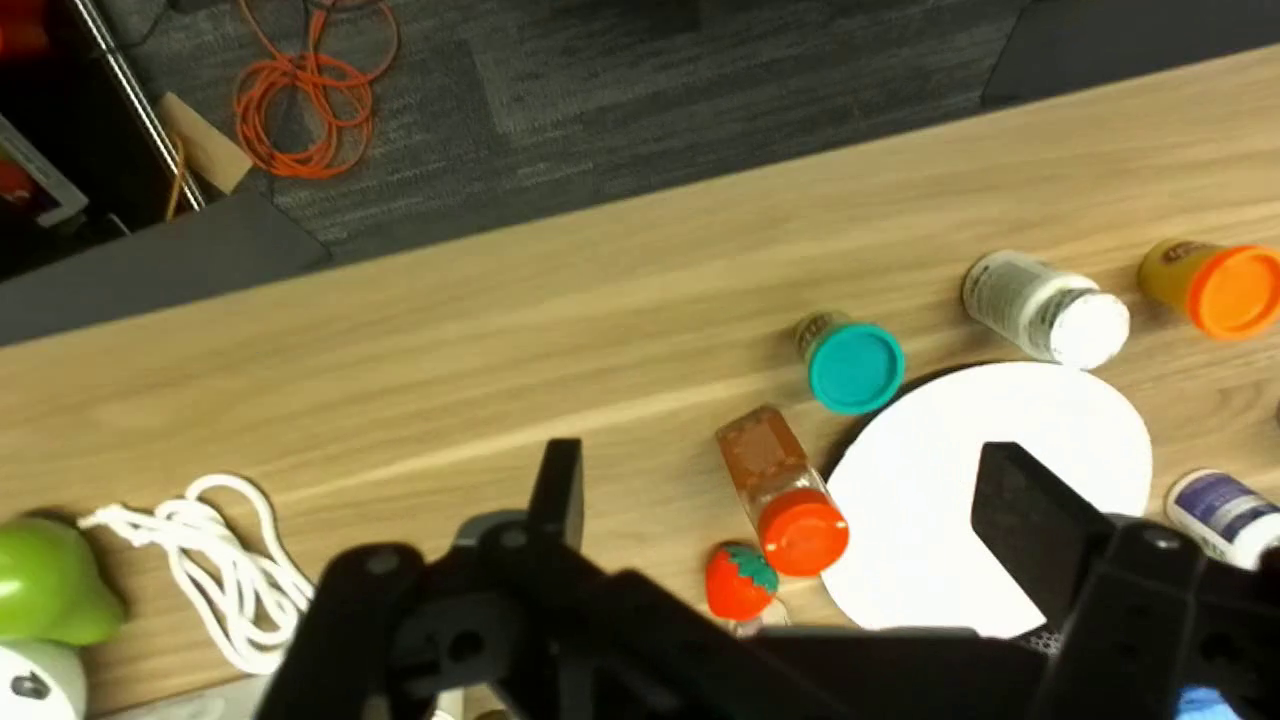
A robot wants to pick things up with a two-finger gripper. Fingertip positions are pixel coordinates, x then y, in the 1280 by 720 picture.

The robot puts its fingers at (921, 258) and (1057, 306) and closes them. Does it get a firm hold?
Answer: No

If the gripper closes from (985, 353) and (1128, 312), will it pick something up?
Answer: Yes

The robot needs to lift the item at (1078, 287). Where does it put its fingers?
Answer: [[1017, 368], [1092, 257]]

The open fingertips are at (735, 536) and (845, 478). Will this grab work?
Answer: Yes

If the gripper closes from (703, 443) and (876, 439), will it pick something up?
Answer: No

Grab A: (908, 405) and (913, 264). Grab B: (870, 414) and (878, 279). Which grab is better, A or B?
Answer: B

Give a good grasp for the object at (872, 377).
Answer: [[806, 398], [885, 315]]

